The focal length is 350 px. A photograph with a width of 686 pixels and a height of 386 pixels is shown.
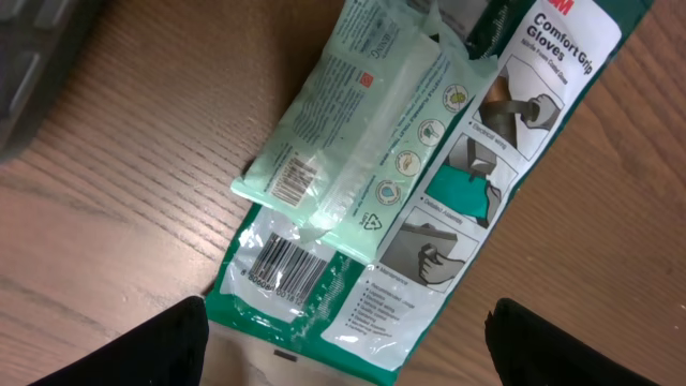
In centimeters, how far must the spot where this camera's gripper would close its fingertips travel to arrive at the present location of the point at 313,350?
13.4

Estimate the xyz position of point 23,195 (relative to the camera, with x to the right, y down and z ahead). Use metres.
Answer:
(-0.169, 0.001, 0.180)

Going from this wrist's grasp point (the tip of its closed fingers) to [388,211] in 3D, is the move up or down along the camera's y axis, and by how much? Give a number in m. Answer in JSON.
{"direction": "up", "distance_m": 0.024}

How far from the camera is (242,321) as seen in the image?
0.666 ft

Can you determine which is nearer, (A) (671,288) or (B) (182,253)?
(B) (182,253)

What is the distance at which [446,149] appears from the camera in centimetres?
19.0

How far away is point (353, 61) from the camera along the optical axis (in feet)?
0.503

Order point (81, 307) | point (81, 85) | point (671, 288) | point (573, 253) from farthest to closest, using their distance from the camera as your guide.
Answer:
1. point (671, 288)
2. point (573, 253)
3. point (81, 307)
4. point (81, 85)

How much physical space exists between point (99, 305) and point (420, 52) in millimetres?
223

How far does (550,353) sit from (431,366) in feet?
0.660

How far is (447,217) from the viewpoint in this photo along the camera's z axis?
19.8 centimetres

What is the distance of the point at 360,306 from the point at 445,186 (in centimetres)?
8.5

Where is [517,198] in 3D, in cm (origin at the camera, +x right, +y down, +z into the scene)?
(11.0, 0.3, 22.2)

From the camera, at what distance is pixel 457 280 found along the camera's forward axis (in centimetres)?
21.6

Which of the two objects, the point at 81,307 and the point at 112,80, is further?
the point at 81,307

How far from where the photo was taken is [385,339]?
21.4cm

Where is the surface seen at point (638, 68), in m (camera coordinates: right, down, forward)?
(0.179, -0.077, 0.211)

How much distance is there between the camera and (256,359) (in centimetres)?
22.4

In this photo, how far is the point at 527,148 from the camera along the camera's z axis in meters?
0.200

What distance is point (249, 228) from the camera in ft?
0.637

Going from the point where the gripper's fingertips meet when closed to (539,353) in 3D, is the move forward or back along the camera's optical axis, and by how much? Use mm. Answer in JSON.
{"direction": "back", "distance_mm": 24}

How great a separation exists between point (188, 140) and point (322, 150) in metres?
0.077

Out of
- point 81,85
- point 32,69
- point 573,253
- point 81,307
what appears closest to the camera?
point 32,69

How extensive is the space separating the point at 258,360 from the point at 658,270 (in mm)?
292

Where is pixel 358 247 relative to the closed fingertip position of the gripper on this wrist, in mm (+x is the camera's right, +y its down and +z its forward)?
(8, -5, 90)

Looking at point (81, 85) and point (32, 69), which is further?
point (81, 85)

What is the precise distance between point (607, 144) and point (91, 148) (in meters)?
0.303
